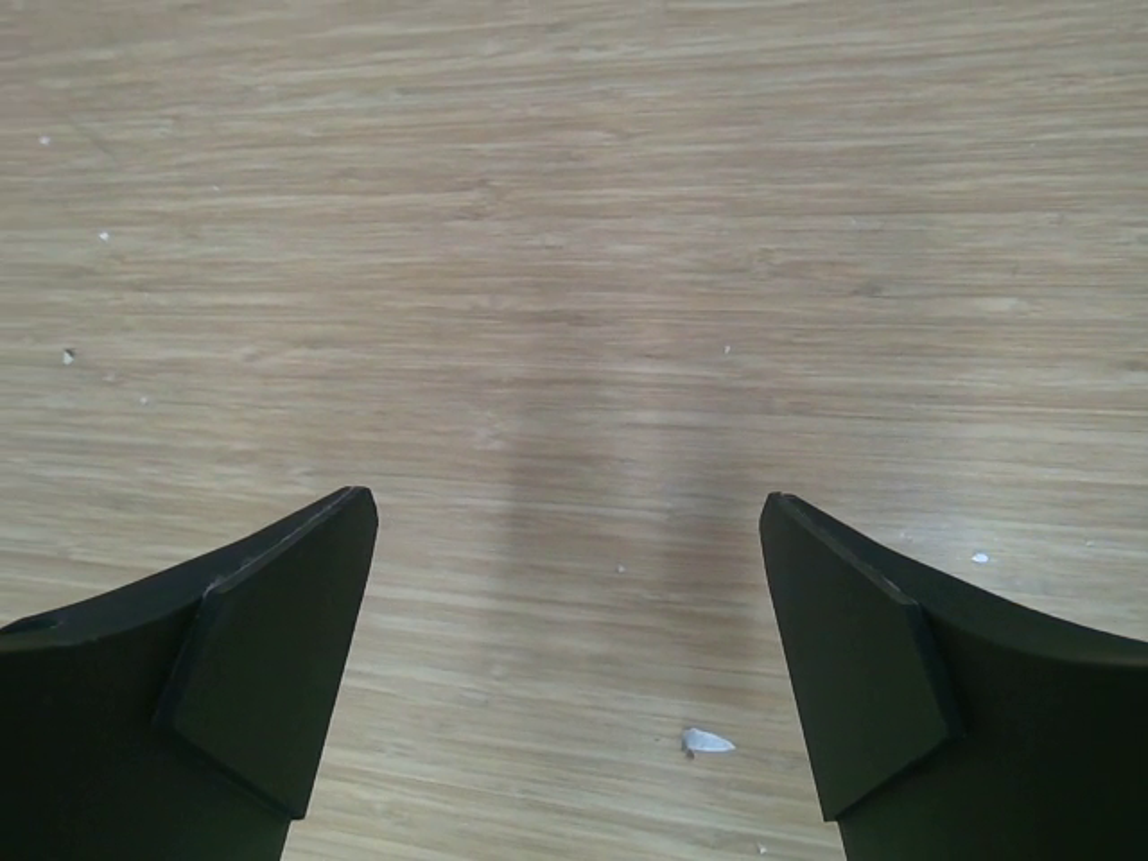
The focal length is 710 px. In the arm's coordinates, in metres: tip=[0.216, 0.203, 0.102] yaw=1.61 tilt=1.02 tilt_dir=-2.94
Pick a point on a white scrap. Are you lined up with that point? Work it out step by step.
White scrap: at (695, 739)
Spot straight below the gripper: (635, 516)
Error right in the picture ≈ 0.019 m
Error up in the picture ≈ -0.073 m
Picture right, in the arm's axes = (cos(yaw), sin(yaw)) = (cos(1.61), sin(1.61)) = (-0.039, 0.999)
Picture up, in the arm's axes = (-sin(yaw), cos(yaw)) = (-0.999, -0.039)
Move = error right * picture right + error up * picture up = 0.019 * (-0.039, 0.999) + (-0.073) * (-0.999, -0.039) = (0.072, 0.022) m
New position = tip + move = (0.216, 0.203) + (0.072, 0.022) = (0.288, 0.225) m
Length of the move = sqrt(0.072^2 + 0.022^2) = 0.075 m
Lined up (within 0.02 m)? 0.075 >= 0.02, so no
